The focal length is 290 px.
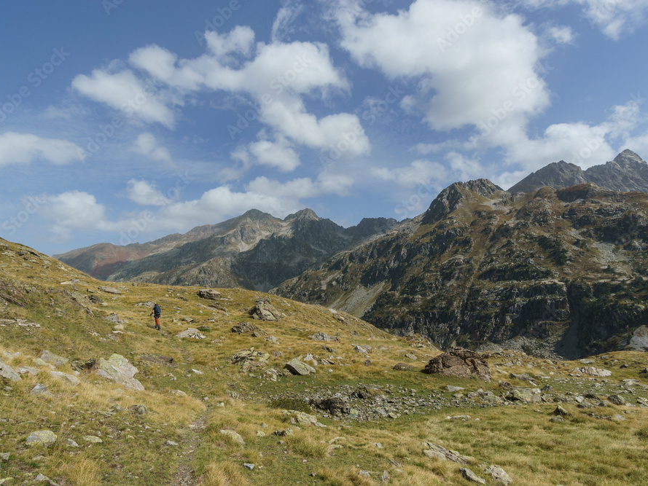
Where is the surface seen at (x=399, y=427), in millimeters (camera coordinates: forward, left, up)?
(19930, -4950, -12472)

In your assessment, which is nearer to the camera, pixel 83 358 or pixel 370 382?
pixel 83 358

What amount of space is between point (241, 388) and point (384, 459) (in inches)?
551

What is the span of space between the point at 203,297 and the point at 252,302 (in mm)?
11924

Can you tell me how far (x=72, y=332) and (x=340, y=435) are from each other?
72.2 feet

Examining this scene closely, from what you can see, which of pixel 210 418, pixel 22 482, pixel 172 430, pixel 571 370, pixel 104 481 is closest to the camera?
pixel 22 482

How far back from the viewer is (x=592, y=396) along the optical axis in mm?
26748

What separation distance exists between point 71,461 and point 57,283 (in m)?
58.9

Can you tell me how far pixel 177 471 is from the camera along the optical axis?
10580 millimetres

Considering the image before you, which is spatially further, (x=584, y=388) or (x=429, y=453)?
(x=584, y=388)

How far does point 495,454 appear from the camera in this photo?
1591cm

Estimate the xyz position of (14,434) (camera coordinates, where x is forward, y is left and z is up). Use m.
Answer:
(8.72, 9.69, -6.04)

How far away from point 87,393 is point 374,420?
57.6 ft

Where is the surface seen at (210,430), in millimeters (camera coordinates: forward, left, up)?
(14416, 5728, -9480)

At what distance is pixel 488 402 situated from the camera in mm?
25086

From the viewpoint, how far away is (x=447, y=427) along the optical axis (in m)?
19.7

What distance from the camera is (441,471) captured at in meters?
13.4

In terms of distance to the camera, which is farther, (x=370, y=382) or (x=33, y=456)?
(x=370, y=382)

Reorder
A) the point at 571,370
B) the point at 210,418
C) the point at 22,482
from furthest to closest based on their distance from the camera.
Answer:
the point at 571,370, the point at 210,418, the point at 22,482

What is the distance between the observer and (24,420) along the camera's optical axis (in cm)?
964

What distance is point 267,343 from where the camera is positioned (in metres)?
36.8

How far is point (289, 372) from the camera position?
94.8 ft

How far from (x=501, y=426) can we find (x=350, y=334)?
49.8m
